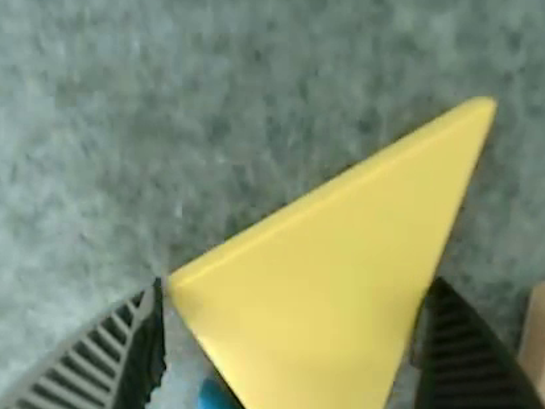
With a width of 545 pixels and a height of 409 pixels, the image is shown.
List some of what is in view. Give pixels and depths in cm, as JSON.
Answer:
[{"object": "yellow triangle", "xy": [330, 304], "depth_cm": 11.9}]

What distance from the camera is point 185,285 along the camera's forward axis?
11.5 centimetres

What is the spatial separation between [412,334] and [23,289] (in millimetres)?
83

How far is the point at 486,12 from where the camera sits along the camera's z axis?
0.119 metres

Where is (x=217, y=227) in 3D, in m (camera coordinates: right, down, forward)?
(-0.012, 0.005, 0.128)

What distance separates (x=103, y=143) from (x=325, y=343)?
61mm

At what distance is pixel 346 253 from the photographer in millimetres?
117

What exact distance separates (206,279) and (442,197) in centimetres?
4.8

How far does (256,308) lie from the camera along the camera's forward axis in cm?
11.8

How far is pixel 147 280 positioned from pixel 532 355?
8.5 cm

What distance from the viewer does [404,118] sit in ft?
0.406

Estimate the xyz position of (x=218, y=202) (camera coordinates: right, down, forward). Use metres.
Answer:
(-0.012, 0.000, 0.127)

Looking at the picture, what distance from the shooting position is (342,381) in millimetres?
124

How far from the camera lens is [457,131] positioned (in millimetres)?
115

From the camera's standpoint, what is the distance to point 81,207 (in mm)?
124
